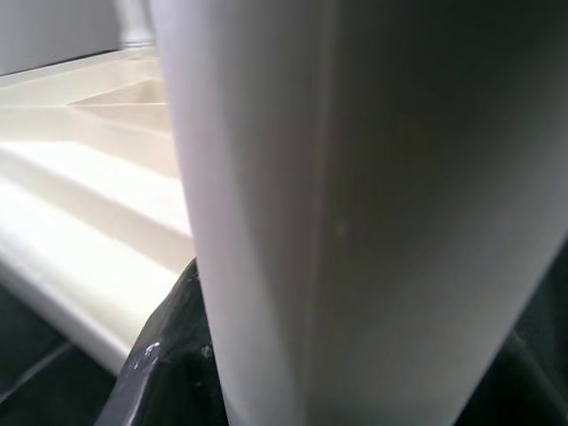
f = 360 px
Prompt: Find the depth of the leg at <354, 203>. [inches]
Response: About 2.0 inches

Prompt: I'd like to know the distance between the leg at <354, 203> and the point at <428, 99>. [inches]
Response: About 0.7 inches

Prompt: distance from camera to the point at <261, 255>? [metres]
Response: About 0.060 metres

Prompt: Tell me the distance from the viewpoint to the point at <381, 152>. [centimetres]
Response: About 4.8 centimetres

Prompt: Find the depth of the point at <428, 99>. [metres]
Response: About 0.045 metres

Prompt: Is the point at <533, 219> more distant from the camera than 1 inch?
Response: Yes

